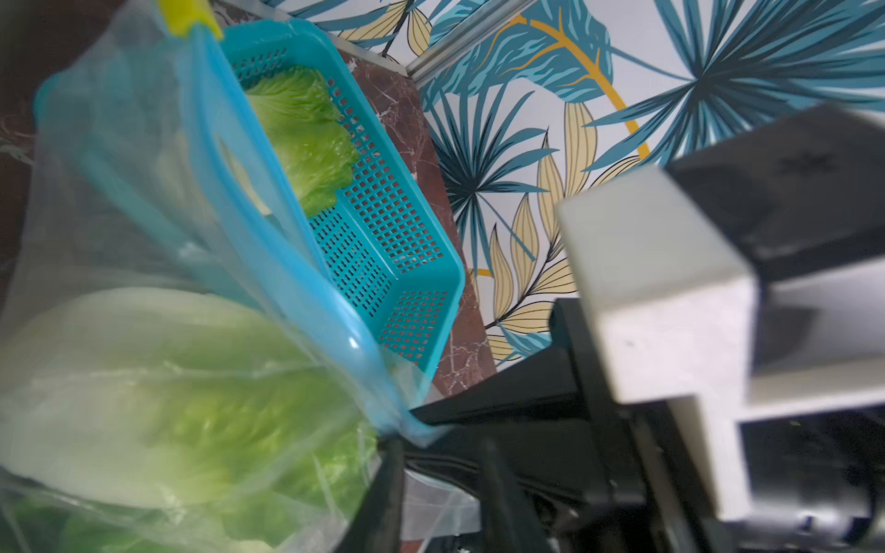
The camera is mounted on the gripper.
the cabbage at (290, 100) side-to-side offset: 5.9 in to the left
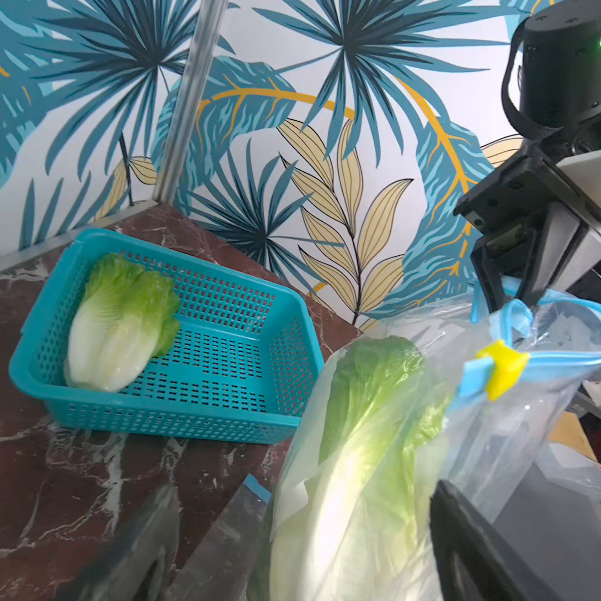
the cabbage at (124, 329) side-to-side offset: 8.4 in to the left
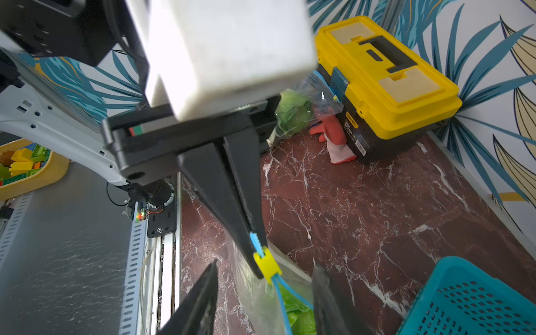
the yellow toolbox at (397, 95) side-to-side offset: 10.3 in to the right
